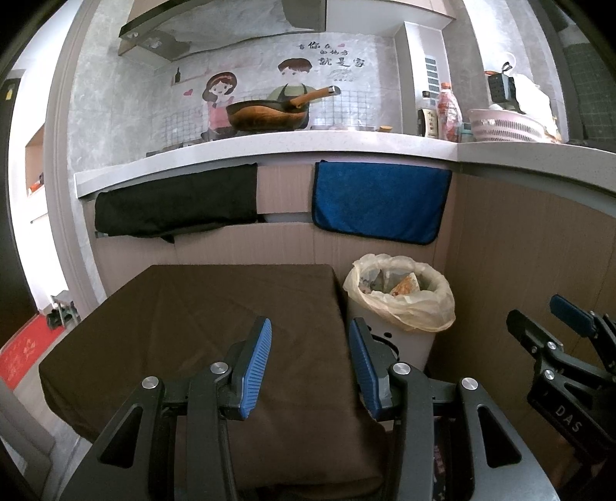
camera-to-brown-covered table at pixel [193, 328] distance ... 39 cm
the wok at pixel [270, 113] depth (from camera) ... 66 cm
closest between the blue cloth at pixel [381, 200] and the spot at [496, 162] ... the spot at [496, 162]
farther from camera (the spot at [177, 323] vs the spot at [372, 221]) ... the spot at [372, 221]
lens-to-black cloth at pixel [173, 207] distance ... 60 cm
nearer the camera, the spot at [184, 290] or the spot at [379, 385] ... the spot at [379, 385]
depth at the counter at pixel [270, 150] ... 53 cm
